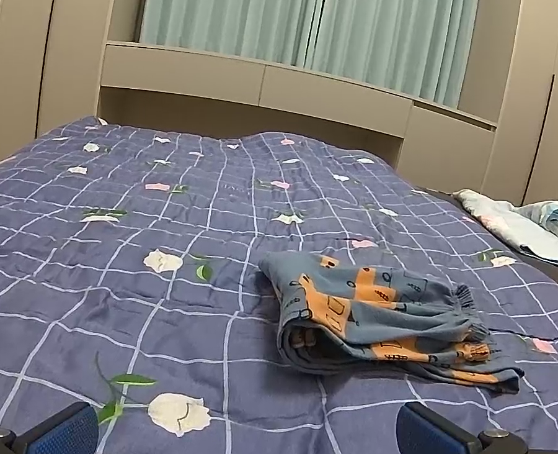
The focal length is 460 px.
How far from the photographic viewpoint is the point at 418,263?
59.3cm

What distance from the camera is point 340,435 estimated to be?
247 mm

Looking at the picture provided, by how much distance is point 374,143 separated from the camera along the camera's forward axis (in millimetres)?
2122

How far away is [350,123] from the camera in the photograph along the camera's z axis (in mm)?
1989

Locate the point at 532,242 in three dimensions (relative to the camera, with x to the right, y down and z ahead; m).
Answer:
(0.644, 0.019, 1.059)

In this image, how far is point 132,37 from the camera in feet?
7.14

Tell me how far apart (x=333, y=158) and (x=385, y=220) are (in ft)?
1.83

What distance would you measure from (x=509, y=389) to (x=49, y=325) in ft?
1.20

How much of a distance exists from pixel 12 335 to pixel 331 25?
233.4 centimetres

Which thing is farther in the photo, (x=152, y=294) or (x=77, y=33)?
(x=77, y=33)

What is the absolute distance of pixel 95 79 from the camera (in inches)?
70.97

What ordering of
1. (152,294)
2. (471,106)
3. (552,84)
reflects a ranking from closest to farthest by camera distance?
(152,294) < (552,84) < (471,106)

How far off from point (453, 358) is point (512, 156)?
2094 millimetres

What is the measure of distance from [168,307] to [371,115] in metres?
1.77

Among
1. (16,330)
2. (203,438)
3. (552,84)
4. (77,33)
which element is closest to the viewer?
(203,438)

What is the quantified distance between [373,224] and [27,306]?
1.822 feet

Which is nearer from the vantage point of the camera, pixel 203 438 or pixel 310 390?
pixel 203 438

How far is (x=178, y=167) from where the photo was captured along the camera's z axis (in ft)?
3.05

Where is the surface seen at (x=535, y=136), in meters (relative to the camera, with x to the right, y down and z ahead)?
(1.294, -0.497, 2.074)

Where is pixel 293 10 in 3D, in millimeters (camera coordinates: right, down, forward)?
(89, -1129, 2231)

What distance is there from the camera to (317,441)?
0.25m

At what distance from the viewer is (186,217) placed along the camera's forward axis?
63.7 centimetres
